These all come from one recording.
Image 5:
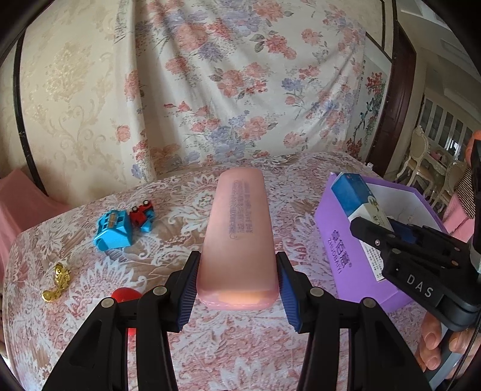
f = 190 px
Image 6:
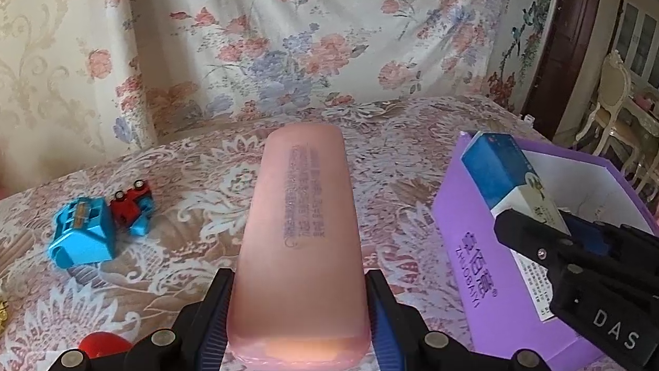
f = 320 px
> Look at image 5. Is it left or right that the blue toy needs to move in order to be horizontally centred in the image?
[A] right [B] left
A
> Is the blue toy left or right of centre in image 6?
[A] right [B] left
B
